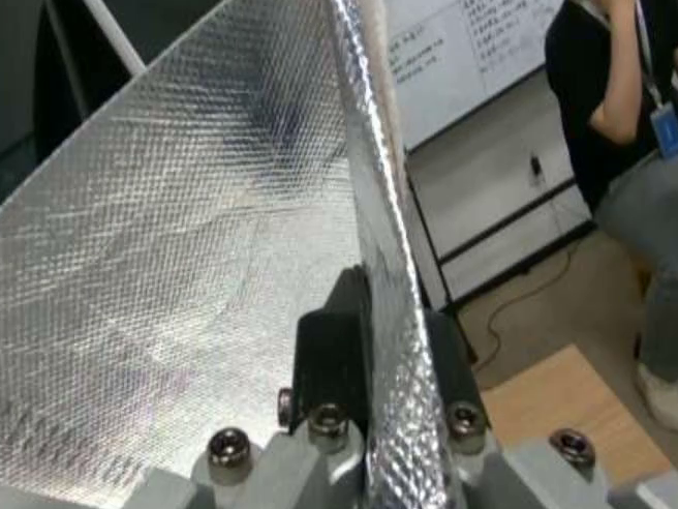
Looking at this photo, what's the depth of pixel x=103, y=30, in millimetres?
914
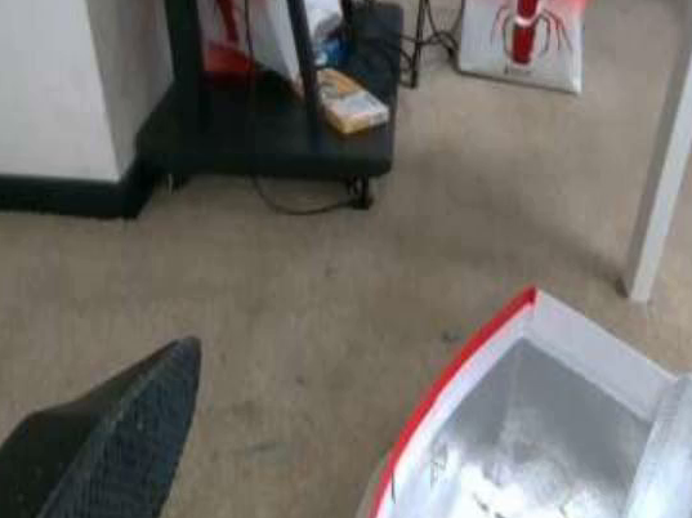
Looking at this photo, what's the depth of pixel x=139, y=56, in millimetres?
1072
